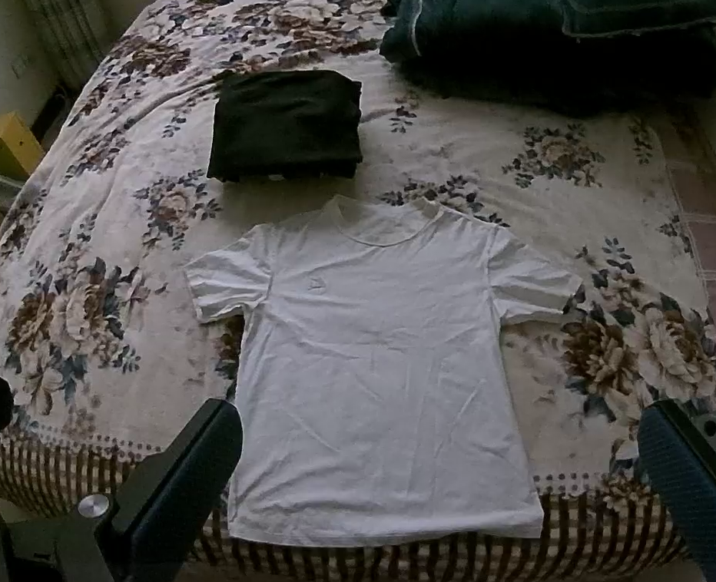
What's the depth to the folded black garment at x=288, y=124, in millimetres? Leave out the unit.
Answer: 936
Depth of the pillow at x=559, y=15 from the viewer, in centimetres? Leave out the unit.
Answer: 85.7
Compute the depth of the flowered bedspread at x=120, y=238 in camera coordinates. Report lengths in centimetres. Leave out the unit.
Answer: 101.5
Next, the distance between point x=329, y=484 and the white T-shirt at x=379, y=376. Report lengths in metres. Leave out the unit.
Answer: 0.202
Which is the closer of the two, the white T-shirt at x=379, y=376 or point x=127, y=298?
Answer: white T-shirt at x=379, y=376
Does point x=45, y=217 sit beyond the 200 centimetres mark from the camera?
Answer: No
